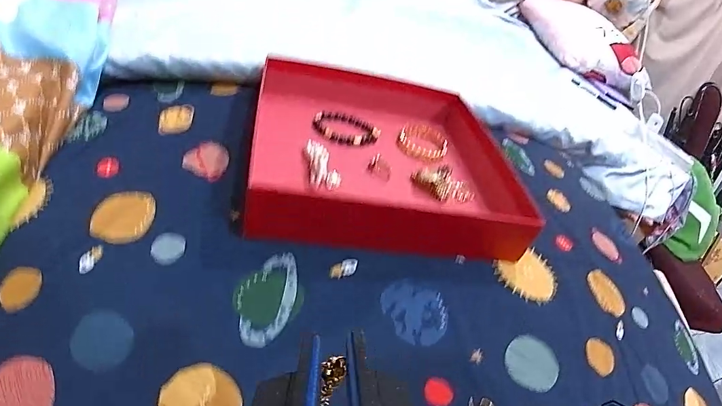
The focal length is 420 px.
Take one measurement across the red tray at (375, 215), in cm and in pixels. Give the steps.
Actual span ≈ 25.5 cm
Opposite edges: (252, 146), (520, 182)
Apparent span = √((520 - 252)² + (182 - 146)²) = 270 px
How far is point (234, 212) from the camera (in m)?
0.32
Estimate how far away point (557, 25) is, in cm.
97.7
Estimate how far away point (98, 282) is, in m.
0.24
